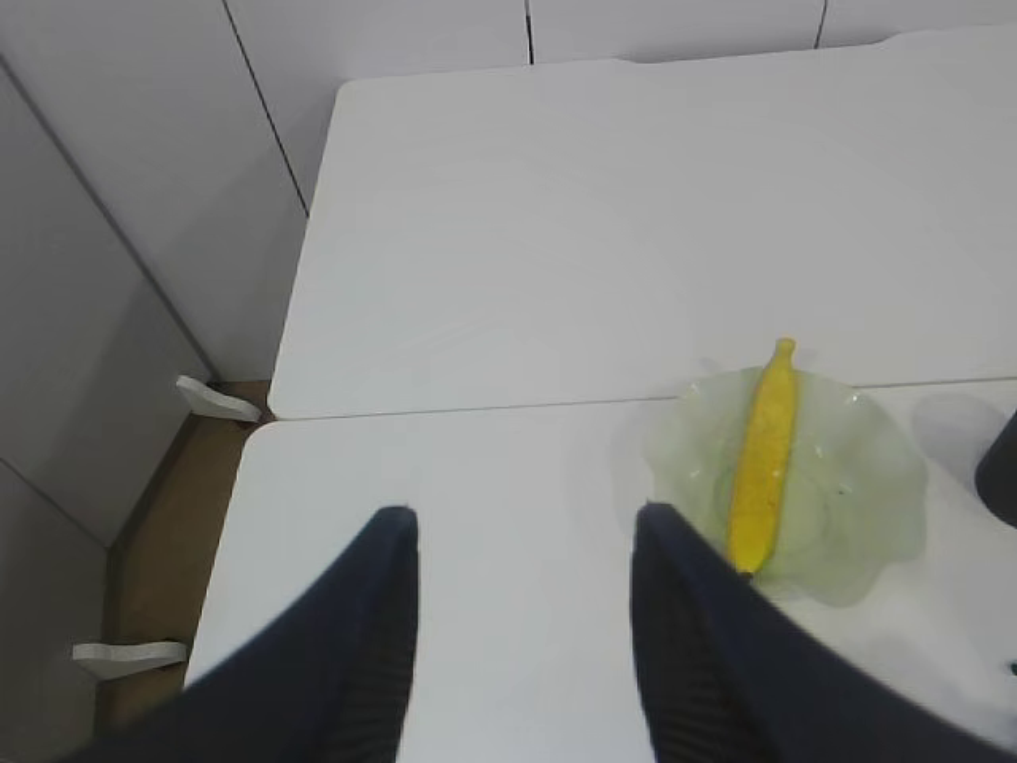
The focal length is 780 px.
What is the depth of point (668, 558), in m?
0.098
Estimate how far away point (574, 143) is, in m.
1.011
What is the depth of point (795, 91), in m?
1.034
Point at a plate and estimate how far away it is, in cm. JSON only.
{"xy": [873, 479], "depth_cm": 64.8}
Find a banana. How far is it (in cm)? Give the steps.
Position in the image: (761, 461)
Edge pixels: (741, 453), (786, 460)
Apparent size = √((786 - 741)² + (460 - 453)²) = 46 px
True size ≈ 3.7 cm
Distance = focal length × true size / apparent size = 780 × 3.7 / 46 = 62.7 cm
